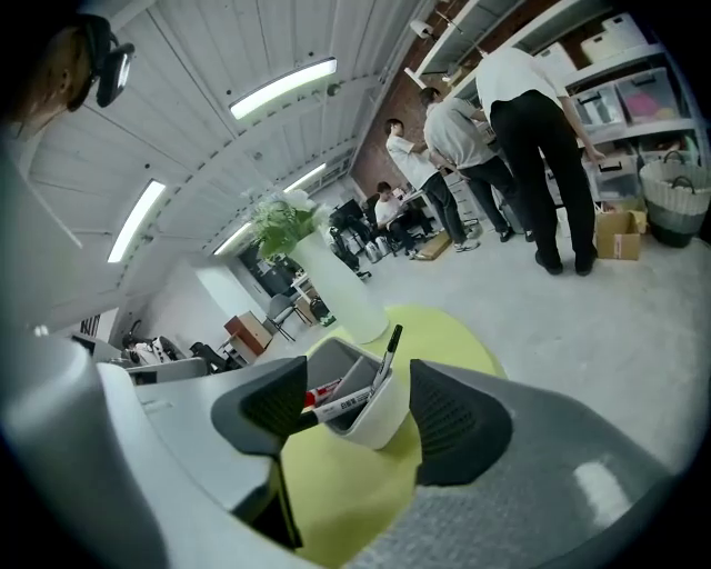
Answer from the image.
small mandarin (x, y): not in this picture
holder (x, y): (383,420)
